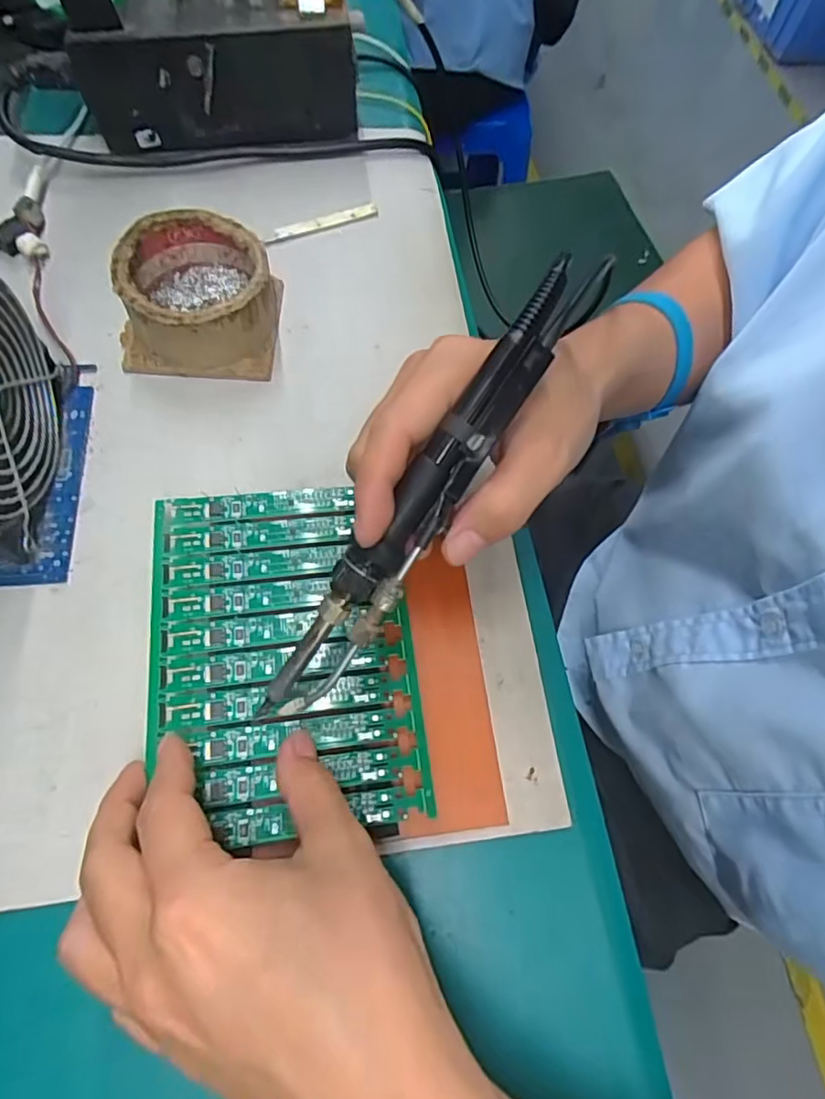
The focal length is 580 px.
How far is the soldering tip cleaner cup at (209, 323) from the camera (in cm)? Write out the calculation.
Endpoints: (112, 287), (283, 287)
Real span ≈ 10.0 cm
Span in pixels = 283 - 112 = 171 px
Distance = focal length * real span / span in pixels = 580 * 10.0 / 171 = 33.9 cm
